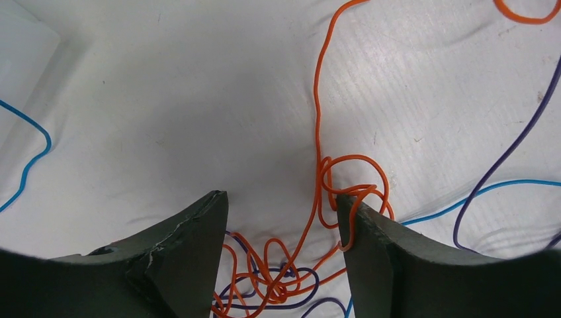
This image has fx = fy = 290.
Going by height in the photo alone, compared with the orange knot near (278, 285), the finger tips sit higher.
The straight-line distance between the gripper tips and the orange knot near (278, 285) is 0.057 metres.
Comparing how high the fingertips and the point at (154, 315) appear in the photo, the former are higher.
